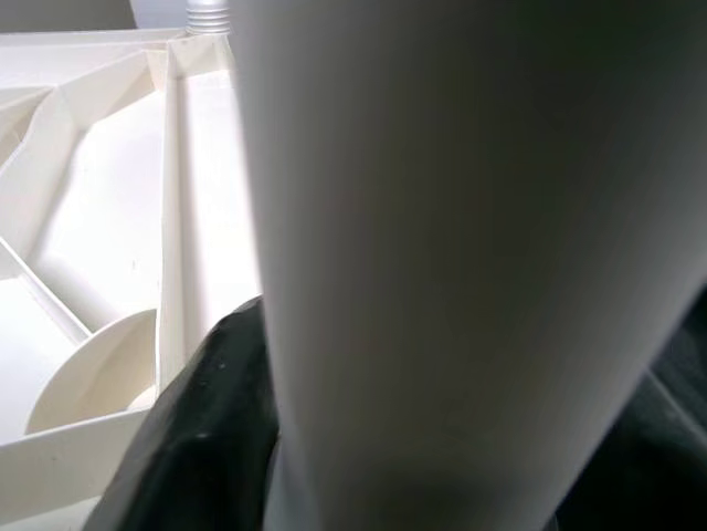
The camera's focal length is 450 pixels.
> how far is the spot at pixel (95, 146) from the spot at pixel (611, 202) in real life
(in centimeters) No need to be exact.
34 cm.
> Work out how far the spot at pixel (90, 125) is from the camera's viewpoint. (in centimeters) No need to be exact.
34 cm.
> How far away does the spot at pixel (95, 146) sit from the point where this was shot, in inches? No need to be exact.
12 in.
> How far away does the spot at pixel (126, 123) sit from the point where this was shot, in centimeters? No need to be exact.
34 cm.
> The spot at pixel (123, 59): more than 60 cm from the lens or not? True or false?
False.
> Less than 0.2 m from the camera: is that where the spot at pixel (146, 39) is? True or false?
False.
